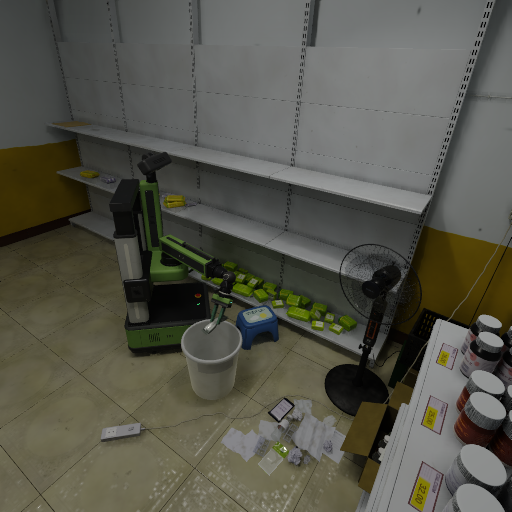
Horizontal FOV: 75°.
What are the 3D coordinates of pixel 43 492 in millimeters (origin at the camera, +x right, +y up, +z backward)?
(-995, -1107, -1560)

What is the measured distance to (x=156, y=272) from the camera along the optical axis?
211.2 cm

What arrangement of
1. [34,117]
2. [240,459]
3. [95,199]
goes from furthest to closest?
[95,199], [34,117], [240,459]

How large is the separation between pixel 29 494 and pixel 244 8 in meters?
2.974

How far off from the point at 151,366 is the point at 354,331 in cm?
145.2

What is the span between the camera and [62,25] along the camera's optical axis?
3244mm

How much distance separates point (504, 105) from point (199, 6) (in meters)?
2.053

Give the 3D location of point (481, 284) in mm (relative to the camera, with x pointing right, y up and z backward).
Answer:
(1379, -174, -2037)

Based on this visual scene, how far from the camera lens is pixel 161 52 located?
2.586m

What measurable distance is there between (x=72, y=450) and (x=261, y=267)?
1.779 m

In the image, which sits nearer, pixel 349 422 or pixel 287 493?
pixel 287 493

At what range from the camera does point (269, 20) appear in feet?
6.986

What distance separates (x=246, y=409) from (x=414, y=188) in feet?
5.367

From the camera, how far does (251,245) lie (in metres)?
2.851

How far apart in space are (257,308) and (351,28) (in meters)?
1.865

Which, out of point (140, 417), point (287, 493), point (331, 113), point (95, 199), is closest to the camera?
point (287, 493)

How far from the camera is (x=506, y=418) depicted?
643 mm

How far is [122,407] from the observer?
6.419ft

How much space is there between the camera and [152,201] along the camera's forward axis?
84.23 inches

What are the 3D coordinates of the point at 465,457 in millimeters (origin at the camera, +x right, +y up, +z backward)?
(367, -353, -583)

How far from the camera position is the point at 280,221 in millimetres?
2581

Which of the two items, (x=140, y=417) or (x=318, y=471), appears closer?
(x=318, y=471)

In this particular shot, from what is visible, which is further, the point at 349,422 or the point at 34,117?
the point at 34,117
